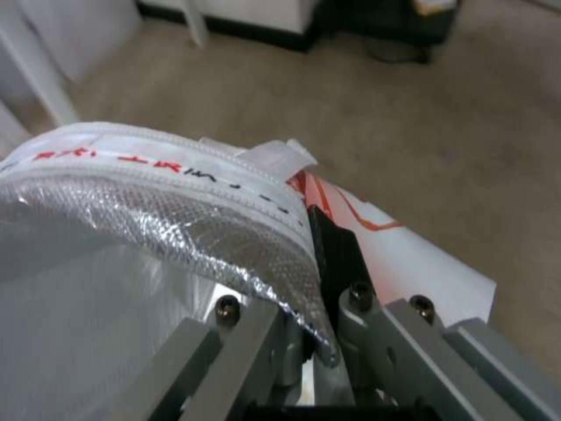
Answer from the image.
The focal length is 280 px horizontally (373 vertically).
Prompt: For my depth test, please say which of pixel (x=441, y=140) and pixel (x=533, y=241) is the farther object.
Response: pixel (x=441, y=140)

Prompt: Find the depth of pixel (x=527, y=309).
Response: about 46.2 cm

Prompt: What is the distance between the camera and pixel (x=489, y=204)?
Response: about 57.2 cm

